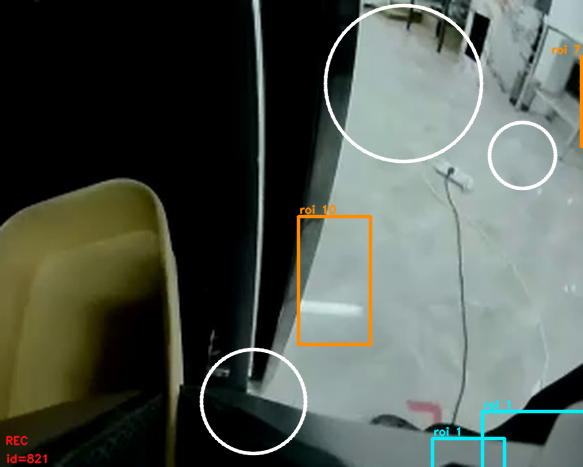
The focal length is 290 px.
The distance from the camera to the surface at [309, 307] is 944 mm.
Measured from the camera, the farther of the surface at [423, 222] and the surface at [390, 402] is the surface at [423, 222].
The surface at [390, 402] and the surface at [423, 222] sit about 737 mm from each other.
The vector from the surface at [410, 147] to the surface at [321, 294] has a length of 1095 mm.
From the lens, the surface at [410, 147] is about 1663 mm away.
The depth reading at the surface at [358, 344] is 889 mm.
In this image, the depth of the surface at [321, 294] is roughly 986 mm.
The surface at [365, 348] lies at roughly 887 mm from the camera.
